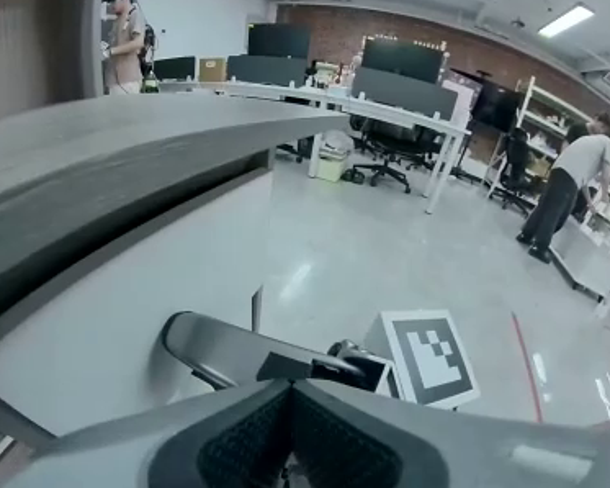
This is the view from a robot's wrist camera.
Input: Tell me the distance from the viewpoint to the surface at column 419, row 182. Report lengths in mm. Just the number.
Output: 2902
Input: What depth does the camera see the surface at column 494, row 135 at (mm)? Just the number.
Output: 3506
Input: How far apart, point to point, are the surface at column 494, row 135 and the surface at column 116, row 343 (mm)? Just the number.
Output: 5158
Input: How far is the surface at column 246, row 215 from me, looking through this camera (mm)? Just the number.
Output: 176
